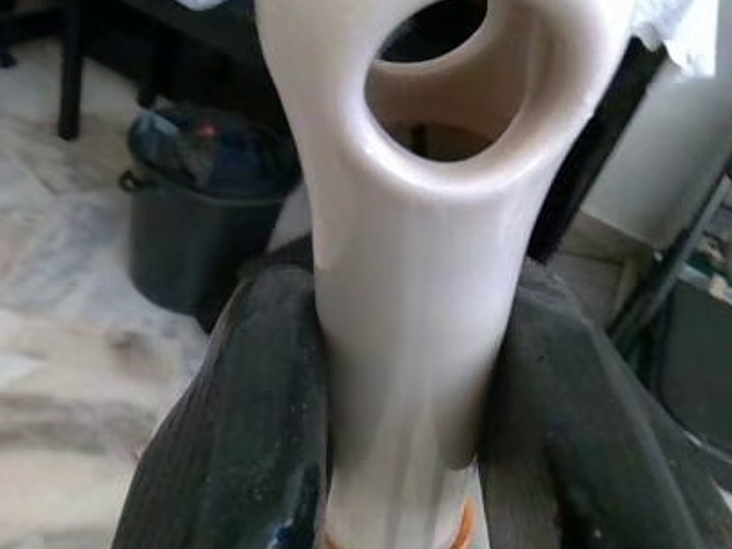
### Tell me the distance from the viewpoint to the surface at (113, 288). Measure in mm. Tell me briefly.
The depth of the surface at (113, 288) is 1256 mm.

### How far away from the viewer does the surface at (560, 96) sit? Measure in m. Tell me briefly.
The surface at (560, 96) is at a depth of 0.066 m.

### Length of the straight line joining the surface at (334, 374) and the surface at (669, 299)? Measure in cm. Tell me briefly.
The surface at (669, 299) lies at a distance from the surface at (334, 374) of about 104.4 cm.

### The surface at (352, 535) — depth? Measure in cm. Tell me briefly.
Measured from the camera, the surface at (352, 535) is 10.0 cm away.

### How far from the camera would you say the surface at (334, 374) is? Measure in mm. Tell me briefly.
From the viewpoint of this photo, the surface at (334, 374) is 82 mm away.

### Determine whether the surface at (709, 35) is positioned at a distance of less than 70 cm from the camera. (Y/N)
N

